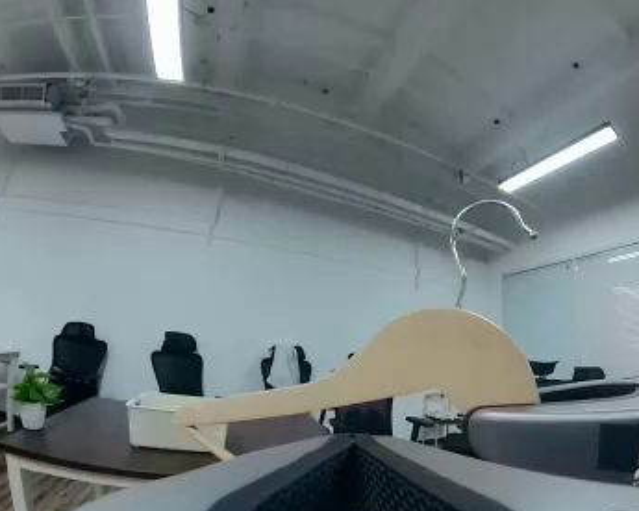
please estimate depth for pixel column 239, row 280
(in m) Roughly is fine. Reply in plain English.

I'd estimate 2.8 meters.

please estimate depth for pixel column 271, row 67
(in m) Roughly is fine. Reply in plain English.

I'd estimate 2.7 meters.

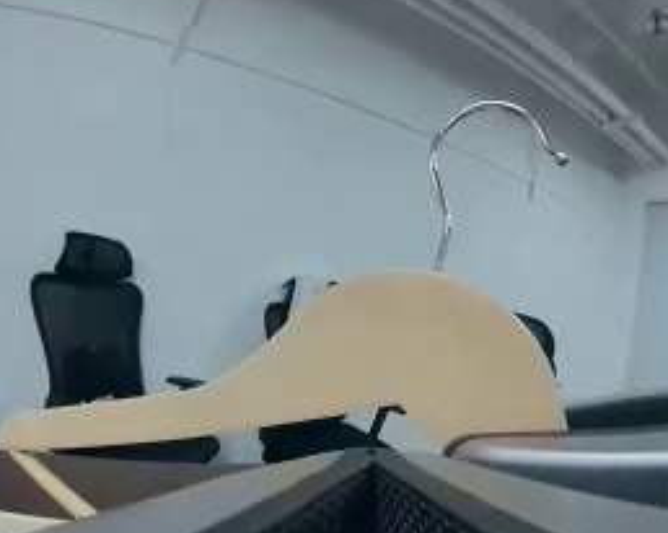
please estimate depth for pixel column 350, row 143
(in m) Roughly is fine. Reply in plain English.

I'd estimate 2.1 meters.

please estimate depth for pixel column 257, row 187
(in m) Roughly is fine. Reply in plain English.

I'd estimate 1.9 meters.

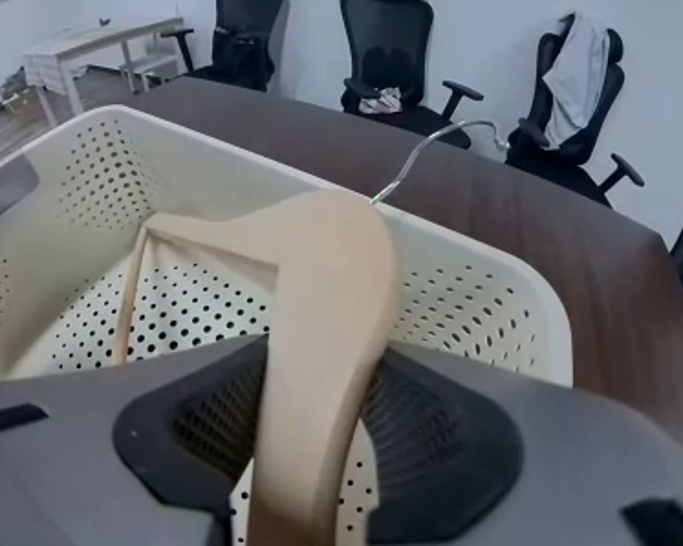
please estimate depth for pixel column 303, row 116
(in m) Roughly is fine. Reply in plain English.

I'd estimate 0.5 meters.

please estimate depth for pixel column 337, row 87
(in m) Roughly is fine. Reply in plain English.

I'd estimate 1.5 meters.

